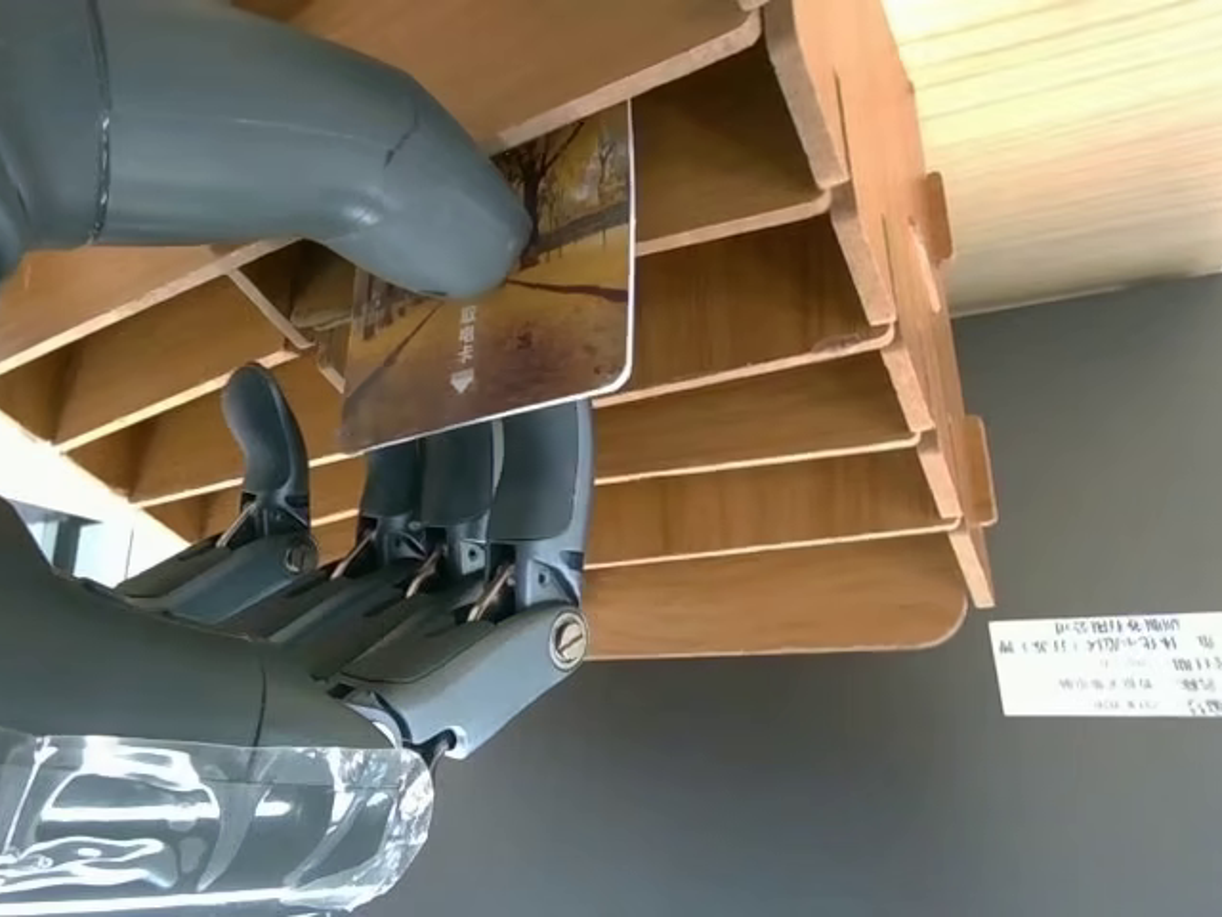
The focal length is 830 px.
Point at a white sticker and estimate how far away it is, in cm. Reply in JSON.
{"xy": [1137, 663], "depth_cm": 23.1}
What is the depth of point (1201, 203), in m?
0.256
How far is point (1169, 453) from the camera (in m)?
0.257
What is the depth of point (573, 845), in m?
0.273
